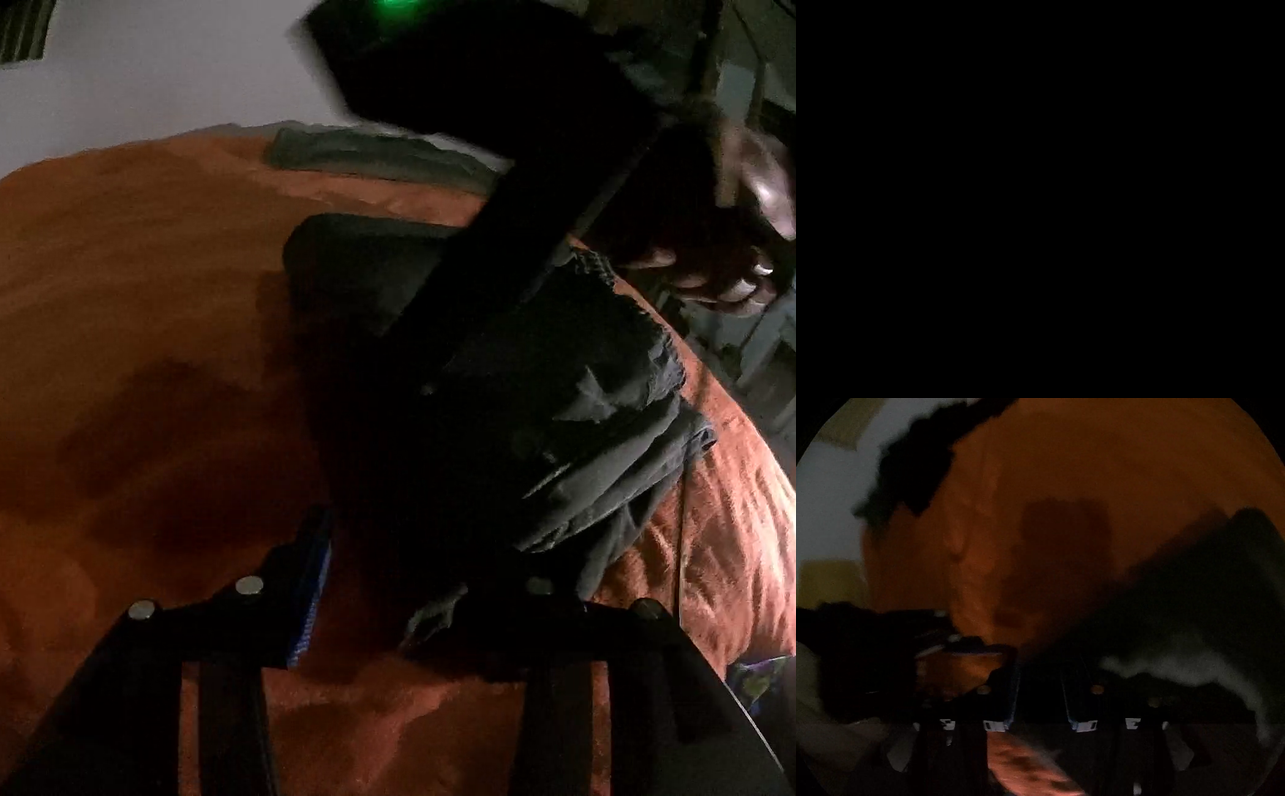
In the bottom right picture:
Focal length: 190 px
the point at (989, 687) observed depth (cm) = 9.2
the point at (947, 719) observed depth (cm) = 6.4
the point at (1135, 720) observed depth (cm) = 6.3
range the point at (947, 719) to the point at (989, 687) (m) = 0.032
